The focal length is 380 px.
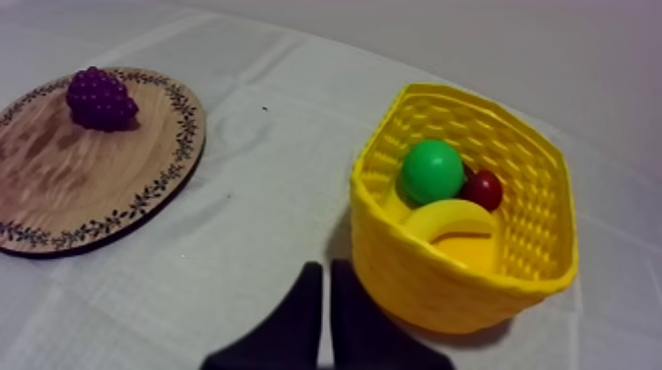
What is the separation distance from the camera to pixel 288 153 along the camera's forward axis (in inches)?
15.82

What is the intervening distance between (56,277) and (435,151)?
0.36 meters

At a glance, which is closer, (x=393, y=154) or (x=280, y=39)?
(x=393, y=154)

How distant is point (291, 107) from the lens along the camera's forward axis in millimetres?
462

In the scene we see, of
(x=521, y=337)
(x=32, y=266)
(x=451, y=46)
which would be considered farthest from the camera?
(x=451, y=46)

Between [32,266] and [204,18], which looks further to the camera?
[204,18]

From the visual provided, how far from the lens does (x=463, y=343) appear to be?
0.940 ft

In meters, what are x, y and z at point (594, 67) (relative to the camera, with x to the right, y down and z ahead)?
(0.427, -0.202, 0.523)

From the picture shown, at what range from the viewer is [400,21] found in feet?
1.91

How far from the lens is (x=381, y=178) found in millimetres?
347

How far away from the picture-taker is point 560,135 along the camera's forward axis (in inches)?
23.26

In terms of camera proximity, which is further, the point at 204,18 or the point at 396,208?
the point at 204,18

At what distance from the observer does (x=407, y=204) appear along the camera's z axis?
0.38 meters

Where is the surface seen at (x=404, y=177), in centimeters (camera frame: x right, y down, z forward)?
(6.0, -0.8, 36.7)

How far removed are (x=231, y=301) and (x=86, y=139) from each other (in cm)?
25.6

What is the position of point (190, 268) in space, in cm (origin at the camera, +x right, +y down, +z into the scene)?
(-12.0, 6.5, 28.4)

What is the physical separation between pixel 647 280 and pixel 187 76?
2.242 feet

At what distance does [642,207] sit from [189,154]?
688 millimetres

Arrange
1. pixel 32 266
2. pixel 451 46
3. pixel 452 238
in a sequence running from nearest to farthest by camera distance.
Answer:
pixel 32 266
pixel 452 238
pixel 451 46

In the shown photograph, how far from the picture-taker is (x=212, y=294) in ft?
0.89

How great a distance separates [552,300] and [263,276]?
283 millimetres

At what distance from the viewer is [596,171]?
540mm

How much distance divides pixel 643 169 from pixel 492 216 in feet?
1.62
